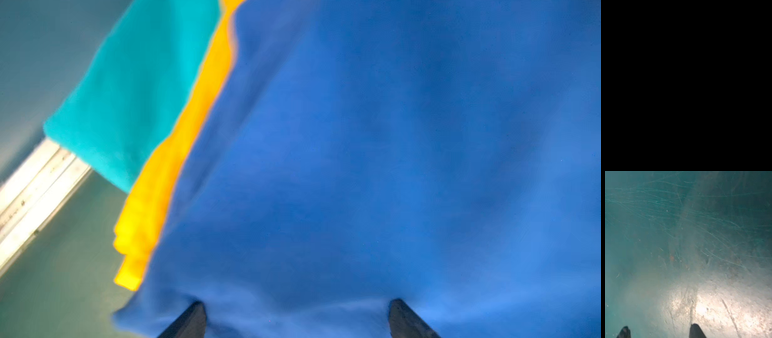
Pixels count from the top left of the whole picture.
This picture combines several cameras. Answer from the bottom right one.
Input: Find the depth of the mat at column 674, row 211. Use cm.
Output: Around 17.4 centimetres.
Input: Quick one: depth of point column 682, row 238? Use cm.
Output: Maybe 17.5 centimetres.
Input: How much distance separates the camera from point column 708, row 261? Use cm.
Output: Around 16.8 centimetres.
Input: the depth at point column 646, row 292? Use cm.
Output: Looks like 21.4 centimetres.
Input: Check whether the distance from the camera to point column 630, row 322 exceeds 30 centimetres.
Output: Nope
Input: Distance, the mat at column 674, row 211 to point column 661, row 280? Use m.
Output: About 0.081 metres apart.
